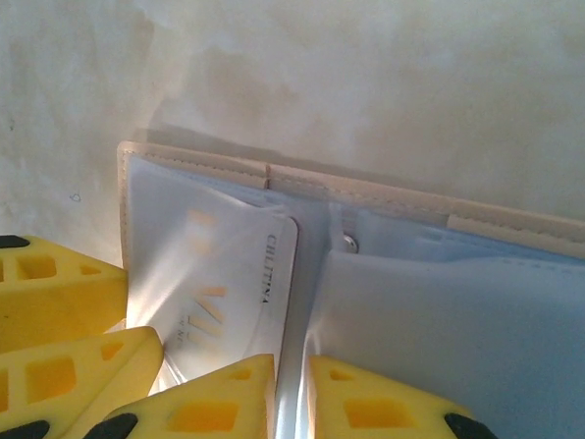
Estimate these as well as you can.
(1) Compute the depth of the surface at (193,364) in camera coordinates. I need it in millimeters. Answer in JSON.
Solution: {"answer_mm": 111}
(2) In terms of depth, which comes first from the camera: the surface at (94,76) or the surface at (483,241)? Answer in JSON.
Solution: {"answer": "surface at (483,241)"}
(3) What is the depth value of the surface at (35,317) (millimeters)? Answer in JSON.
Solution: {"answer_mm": 111}
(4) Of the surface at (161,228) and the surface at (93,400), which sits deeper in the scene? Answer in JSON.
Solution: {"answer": "surface at (161,228)"}
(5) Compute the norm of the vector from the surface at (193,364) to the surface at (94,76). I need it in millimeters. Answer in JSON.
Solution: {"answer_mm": 105}
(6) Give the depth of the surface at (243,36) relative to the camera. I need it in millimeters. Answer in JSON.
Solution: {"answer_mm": 100}
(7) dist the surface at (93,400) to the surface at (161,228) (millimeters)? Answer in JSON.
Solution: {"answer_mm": 47}
